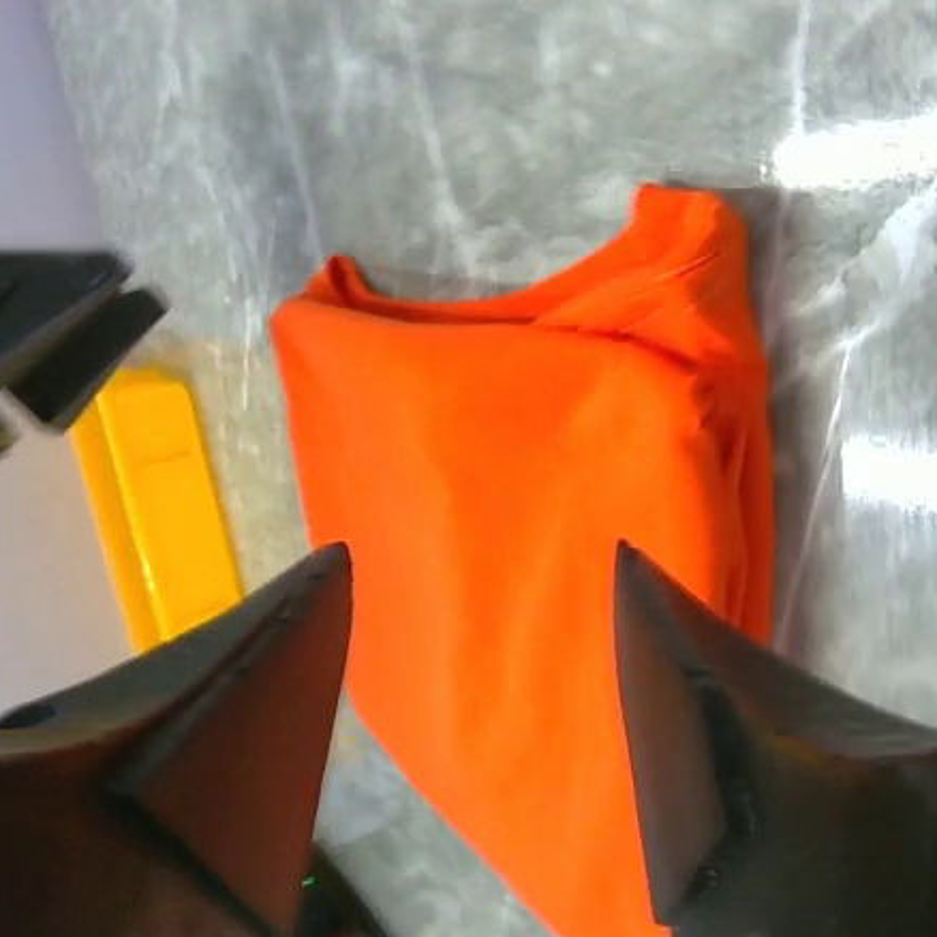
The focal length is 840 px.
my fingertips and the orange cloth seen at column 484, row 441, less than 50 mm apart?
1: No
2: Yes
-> 1
